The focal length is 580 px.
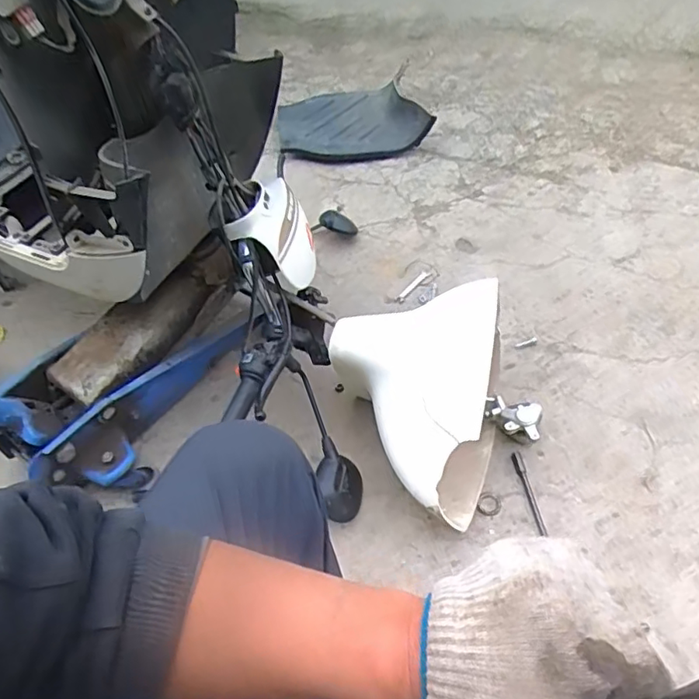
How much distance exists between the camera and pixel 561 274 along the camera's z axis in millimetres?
1302

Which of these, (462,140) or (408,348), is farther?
(462,140)

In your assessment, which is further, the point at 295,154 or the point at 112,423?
the point at 295,154

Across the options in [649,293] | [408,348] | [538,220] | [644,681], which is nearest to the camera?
[644,681]

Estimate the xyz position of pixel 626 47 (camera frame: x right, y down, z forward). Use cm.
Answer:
(95.0, -103.5, 199.0)

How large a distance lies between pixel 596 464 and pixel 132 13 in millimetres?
1058

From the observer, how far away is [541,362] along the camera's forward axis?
115.2 cm

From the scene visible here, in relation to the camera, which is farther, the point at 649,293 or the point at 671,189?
the point at 671,189

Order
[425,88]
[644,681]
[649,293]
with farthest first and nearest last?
[425,88], [649,293], [644,681]

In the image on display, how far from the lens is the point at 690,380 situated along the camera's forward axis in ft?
3.606

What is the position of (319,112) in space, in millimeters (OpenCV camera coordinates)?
(-91, -720, 1760)

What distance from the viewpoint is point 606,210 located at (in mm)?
1439

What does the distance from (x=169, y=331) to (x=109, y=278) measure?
0.262 metres

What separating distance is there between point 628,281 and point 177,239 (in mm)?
957

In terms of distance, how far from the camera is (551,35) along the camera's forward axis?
2.045 m

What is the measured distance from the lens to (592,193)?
151.3cm

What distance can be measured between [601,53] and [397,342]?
5.328 feet

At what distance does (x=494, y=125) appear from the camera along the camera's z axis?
174.9cm

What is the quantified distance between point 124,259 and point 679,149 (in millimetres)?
1513

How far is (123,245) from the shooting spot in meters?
0.875

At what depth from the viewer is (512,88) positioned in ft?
6.239

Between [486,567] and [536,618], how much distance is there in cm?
5.4

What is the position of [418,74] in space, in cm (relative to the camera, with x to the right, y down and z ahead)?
(21.9, -87.3, 184.5)
